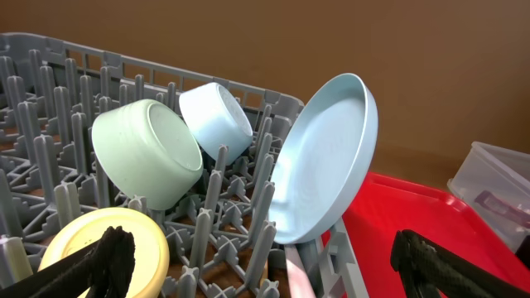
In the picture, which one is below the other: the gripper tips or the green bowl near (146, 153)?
The gripper tips appear below the green bowl near (146, 153) in the picture.

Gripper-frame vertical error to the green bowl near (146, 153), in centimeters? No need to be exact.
Move 3 cm down.

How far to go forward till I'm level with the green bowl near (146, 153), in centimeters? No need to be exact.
13 cm along the approach axis.

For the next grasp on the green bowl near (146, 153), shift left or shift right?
Easy: left.

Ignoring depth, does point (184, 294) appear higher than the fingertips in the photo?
No.

